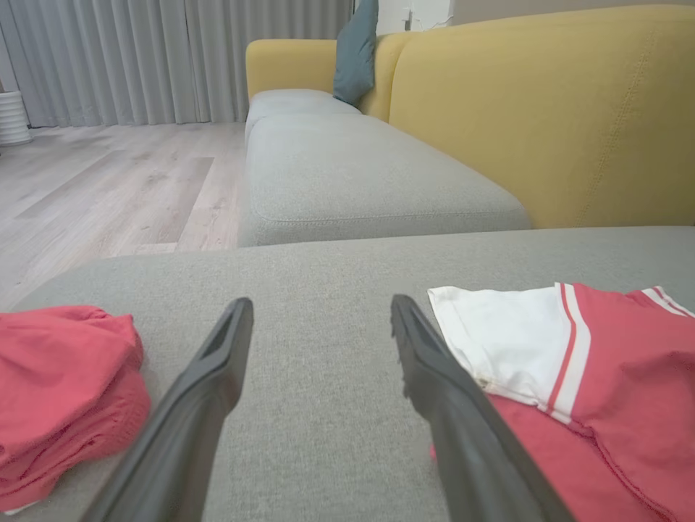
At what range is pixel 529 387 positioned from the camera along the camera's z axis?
23.1 cm

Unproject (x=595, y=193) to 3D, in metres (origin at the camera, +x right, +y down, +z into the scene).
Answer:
(0.443, -0.121, 0.661)

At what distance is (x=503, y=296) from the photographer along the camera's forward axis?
33.6 centimetres

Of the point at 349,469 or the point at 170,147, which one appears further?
the point at 170,147

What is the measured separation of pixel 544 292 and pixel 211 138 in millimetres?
2951

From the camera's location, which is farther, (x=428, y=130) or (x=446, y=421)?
(x=428, y=130)

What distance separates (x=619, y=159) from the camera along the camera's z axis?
0.626m

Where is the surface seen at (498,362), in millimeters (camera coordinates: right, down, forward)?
(104, 71, 249)

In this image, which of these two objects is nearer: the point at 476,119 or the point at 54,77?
the point at 476,119

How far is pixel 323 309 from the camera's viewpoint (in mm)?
315

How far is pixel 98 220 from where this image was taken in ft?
4.484

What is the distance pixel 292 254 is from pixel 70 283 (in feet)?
0.820

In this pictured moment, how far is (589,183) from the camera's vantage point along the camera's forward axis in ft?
2.164

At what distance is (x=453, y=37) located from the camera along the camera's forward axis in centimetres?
111.8

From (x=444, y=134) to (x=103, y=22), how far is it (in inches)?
134.42

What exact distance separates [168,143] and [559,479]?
3016mm

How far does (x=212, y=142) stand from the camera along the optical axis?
8.737 feet

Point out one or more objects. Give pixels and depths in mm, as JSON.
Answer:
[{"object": "garment", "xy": [638, 392], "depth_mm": 215}]
